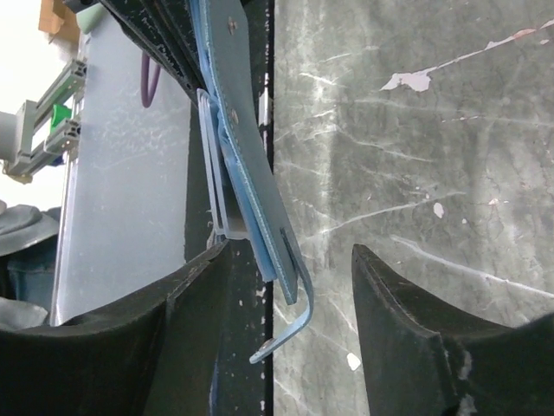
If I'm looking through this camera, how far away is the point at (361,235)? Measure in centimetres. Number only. 23.7
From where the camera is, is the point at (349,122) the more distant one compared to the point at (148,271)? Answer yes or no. no
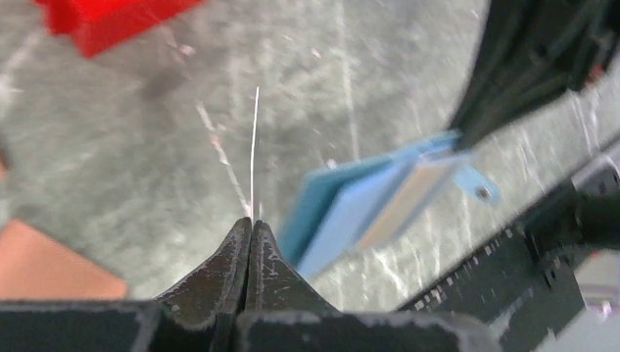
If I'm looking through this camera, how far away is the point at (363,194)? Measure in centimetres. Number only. 23.0
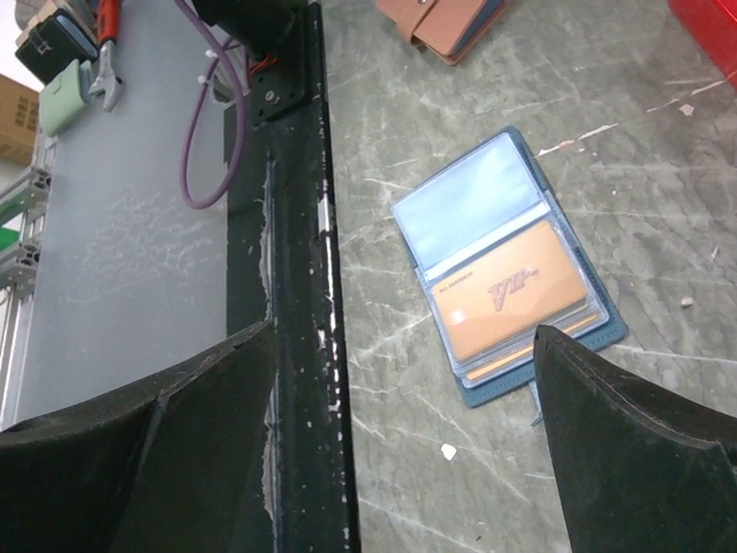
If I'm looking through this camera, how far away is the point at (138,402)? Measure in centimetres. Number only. 9.1
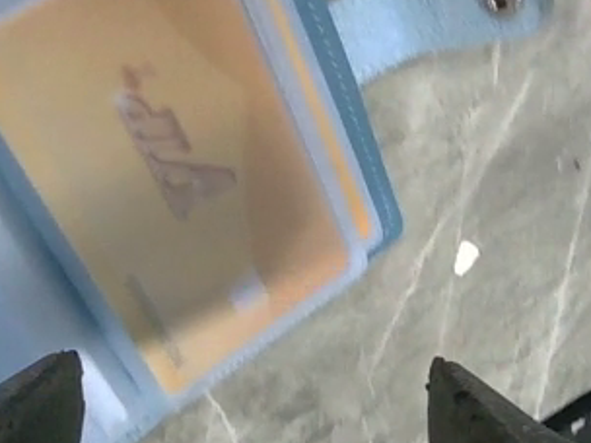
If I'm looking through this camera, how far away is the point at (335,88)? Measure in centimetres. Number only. 20.0
